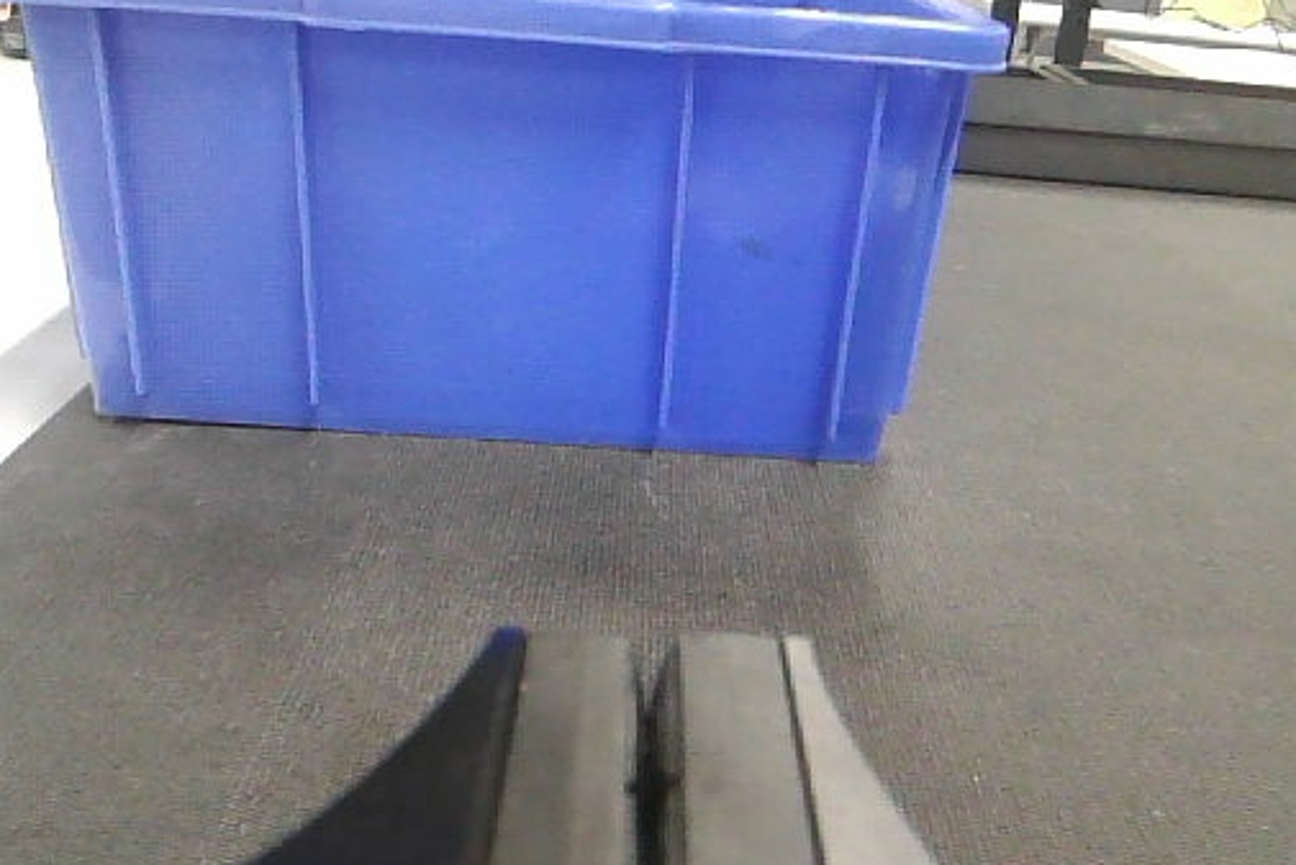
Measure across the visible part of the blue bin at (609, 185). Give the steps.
Real size ≈ 32.0 cm
Opposite edges: (51, 152), (942, 206)
Size in pixels = √((942 − 51)² + (206 − 152)²) = 893 px
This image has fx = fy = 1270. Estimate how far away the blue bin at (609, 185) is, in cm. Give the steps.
Depth = focal length × real size / size in pixels = 1270 × 32.0 / 893 = 45.5 cm
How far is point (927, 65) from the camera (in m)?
0.429
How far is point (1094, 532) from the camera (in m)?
0.474
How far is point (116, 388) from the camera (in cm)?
49.8
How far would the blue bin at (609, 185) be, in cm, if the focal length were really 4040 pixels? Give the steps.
Depth = focal length × real size / size in pixels = 4040 × 32.0 / 893 = 144.8 cm
